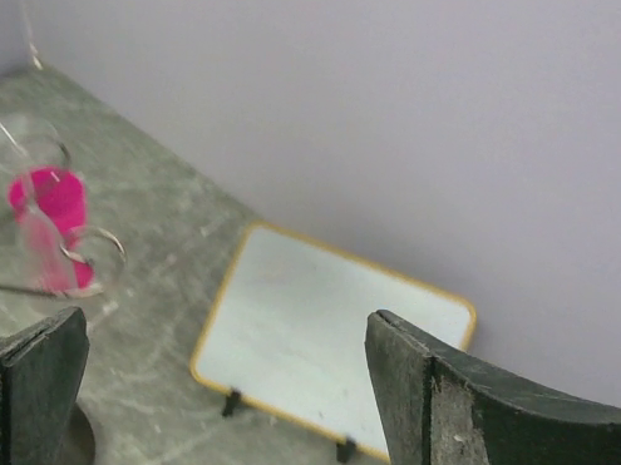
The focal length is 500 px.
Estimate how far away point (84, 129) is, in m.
0.868
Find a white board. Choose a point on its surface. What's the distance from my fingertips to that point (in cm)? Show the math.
Where the fingertips would meet: pixel (235, 314), depth: about 14.9 cm
White board: pixel (281, 340), depth: about 59.9 cm
Ahead = object depth - fingertip depth = 59.9 - 14.9 = 45.0 cm
Right of the fingertips: about 4.7 cm
Down from the fingertips: about 8.3 cm
Straight-line distance = sqrt(ahead^2 + right^2 + down^2) = sqrt(45.0^2 + 4.7^2 + 8.3^2) = 46.0 cm
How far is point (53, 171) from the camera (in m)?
0.588
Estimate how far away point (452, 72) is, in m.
0.480
